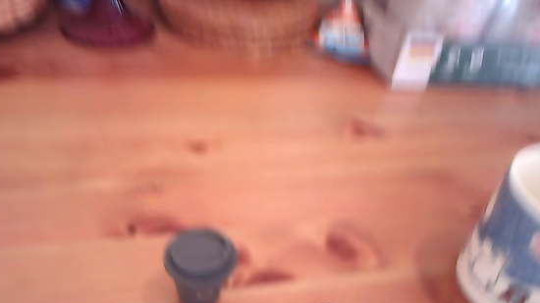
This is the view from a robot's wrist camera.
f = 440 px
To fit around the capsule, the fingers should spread 3.3 cm.
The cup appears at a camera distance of 22.7 cm.
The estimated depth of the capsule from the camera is 21.4 cm.
